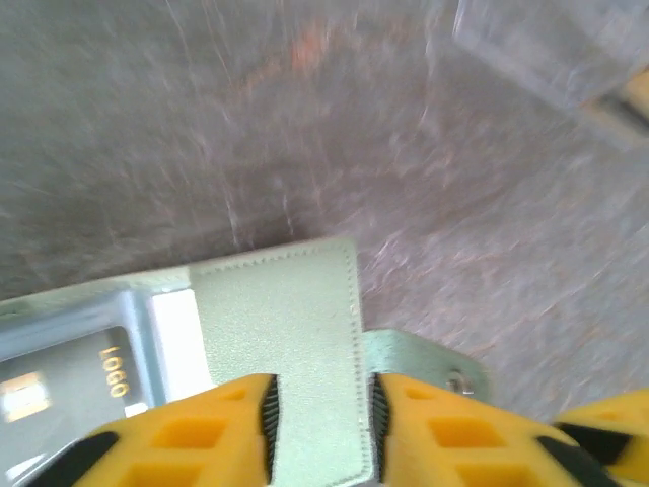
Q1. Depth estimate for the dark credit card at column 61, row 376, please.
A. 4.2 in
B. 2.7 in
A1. A

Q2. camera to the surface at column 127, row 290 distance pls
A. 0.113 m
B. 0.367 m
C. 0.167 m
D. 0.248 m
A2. A

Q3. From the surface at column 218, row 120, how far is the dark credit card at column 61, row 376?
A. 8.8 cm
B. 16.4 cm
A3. A

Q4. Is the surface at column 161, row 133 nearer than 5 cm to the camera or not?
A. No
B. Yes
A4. A

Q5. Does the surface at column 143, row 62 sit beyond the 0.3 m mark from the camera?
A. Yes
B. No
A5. B

